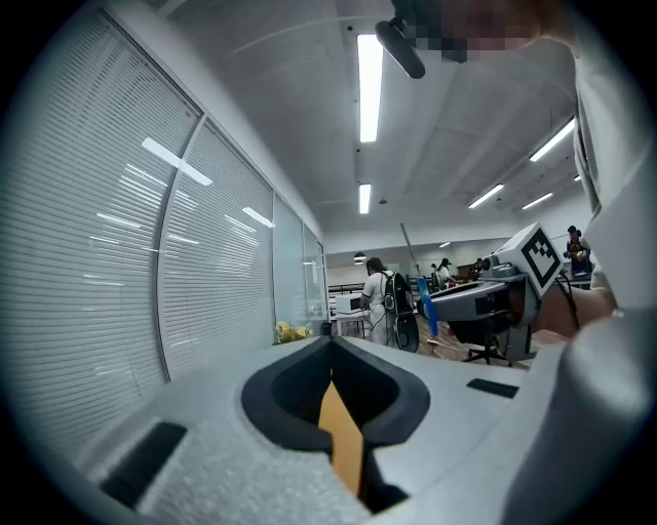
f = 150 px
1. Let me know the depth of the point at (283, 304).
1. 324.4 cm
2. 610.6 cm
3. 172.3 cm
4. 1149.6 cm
3.
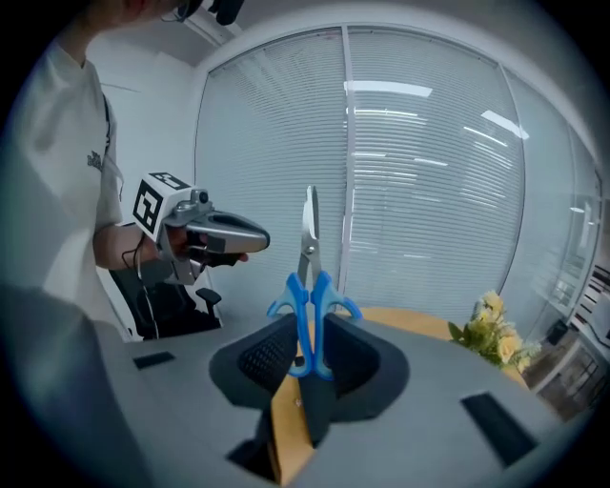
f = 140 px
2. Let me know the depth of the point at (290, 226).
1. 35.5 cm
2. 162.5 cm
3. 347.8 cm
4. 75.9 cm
4.
